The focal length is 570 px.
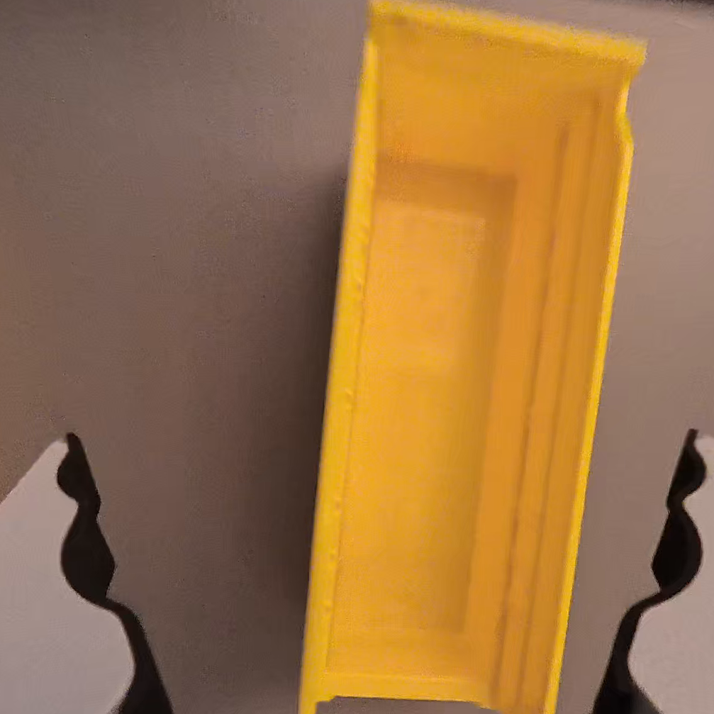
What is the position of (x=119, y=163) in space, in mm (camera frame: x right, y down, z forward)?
(-119, -92, 322)

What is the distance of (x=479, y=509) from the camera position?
31.3 centimetres

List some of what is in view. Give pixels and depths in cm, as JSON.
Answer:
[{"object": "grey bench", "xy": [78, 218], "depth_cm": 31.9}]

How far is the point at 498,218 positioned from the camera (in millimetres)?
329

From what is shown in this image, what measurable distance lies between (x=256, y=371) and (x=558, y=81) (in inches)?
7.60

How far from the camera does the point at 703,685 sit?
0.060 m

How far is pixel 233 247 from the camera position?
32.2 cm

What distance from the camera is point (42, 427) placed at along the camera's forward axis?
0.309 m

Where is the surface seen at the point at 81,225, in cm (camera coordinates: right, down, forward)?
(-13.9, -6.2, 31.9)

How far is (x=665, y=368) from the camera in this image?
329mm

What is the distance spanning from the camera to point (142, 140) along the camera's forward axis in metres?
0.324

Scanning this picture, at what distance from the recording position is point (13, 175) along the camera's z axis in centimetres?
31.9
